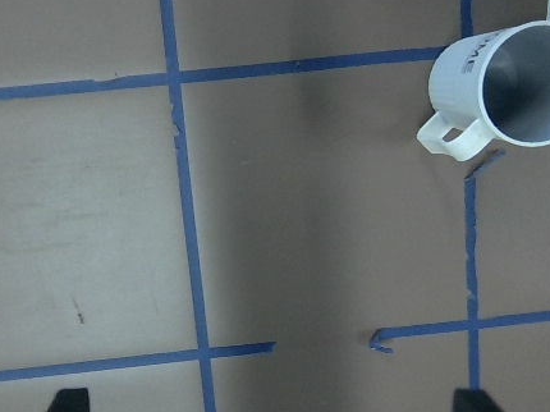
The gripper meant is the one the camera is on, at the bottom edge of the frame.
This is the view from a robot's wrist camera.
lateral/vertical alignment correction for the cup

Right 23.1 cm and up 10.7 cm

Along the line the hand is pointing, how far ahead of the fingertips does the cup lie?

33.3 cm

